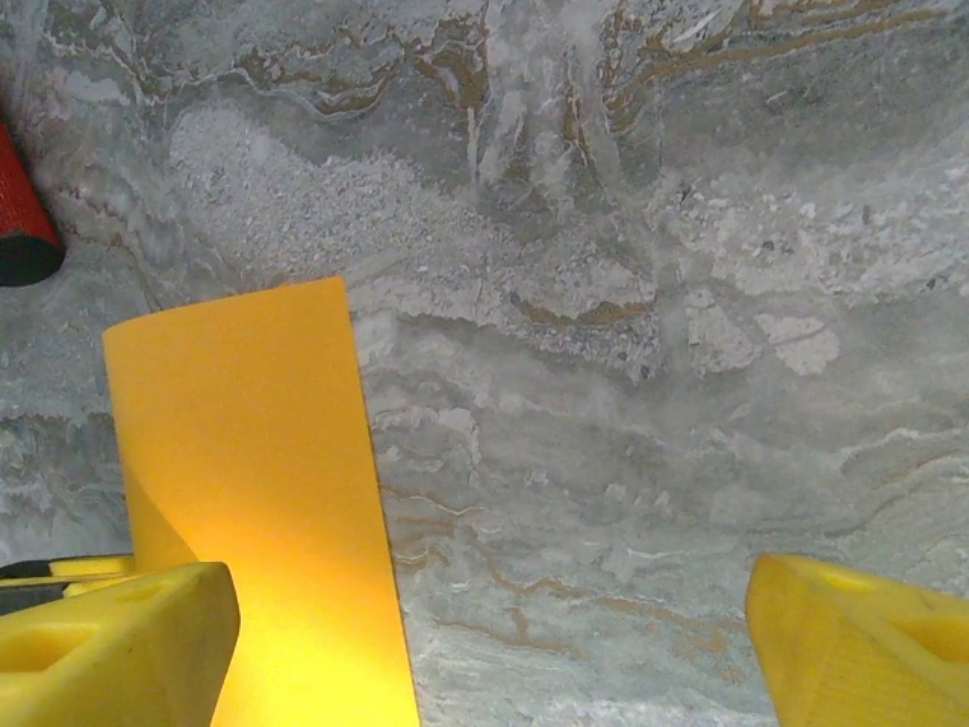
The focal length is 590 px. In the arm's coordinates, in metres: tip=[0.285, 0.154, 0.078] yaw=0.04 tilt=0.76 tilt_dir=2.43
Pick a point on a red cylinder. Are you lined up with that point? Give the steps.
Red cylinder: at (32, 250)
Going straight down, the gripper lands at: (637, 517)
Error right in the picture ≈ -0.306 m
Error up in the picture ≈ 0.108 m
Picture right, in the arm's axes = (cos(yaw), sin(yaw)) = (cos(0.04), sin(0.04)) = (0.999, 0.040)
Picture up, in the arm's axes = (-sin(yaw), cos(yaw)) = (-0.040, 0.999)
Move = error right · picture right + error up · picture up = -0.306 · (0.999, 0.040) + 0.108 · (-0.040, 0.999) = (-0.310, 0.096) m
Goal = tip + move = (0.285, 0.154) + (-0.310, 0.096) = (-0.025, 0.250) m
Length of the move = √((-0.310)² + 0.096²) = 0.325 m
Lined up (within 0.02 m)? 0.325 ≥ 0.02, so no
